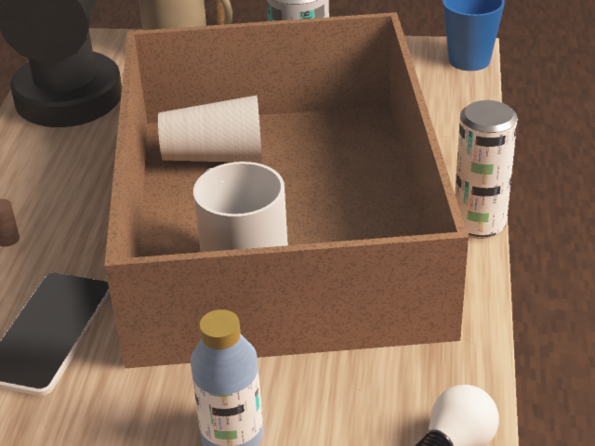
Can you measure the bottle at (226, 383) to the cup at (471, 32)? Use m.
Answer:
0.64
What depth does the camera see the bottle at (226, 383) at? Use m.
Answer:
0.82
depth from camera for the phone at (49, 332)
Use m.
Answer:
0.98
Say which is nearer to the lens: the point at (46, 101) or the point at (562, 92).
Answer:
point at (46, 101)
